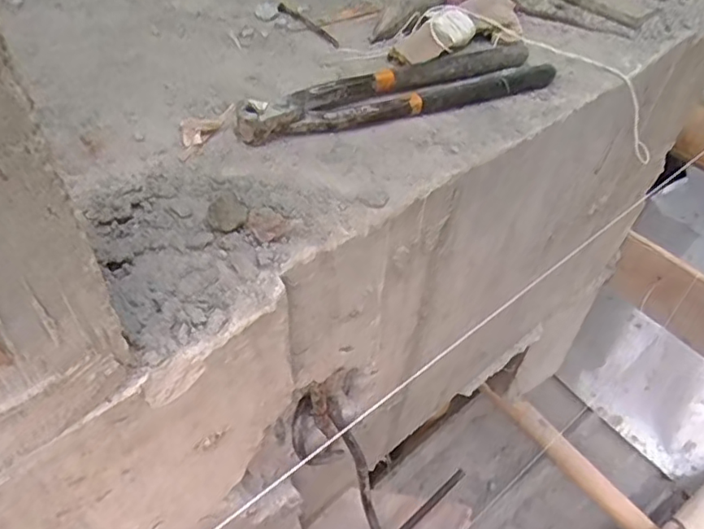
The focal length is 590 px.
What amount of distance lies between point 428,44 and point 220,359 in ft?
0.92

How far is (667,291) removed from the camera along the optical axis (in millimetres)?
752

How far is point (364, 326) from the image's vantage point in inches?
14.96

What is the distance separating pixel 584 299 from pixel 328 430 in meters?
0.49

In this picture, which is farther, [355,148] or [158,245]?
[355,148]

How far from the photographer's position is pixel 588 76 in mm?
419

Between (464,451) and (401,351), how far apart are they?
138.7 cm

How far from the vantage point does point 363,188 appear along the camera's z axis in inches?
12.72

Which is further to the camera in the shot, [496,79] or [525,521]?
[525,521]

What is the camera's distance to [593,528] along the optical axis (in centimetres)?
152.4

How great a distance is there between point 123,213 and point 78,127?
92 mm

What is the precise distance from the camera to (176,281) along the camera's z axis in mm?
272

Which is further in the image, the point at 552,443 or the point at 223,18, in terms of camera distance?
the point at 552,443

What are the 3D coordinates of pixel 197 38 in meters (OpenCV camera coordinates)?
(-0.113, -0.165, 0.430)

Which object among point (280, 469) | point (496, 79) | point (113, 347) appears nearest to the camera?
point (113, 347)

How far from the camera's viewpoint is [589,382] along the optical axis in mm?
1628

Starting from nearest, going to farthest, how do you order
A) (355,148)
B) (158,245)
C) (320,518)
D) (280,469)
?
(158,245) < (355,148) < (280,469) < (320,518)

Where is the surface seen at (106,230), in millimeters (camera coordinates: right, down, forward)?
(-122, -17, 291)

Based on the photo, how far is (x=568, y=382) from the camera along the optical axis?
1657 millimetres

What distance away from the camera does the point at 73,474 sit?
0.24m

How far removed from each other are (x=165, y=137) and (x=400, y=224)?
0.15 meters

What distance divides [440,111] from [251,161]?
0.13 m

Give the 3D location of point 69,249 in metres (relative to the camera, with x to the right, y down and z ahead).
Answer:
(-0.086, -0.005, 0.180)
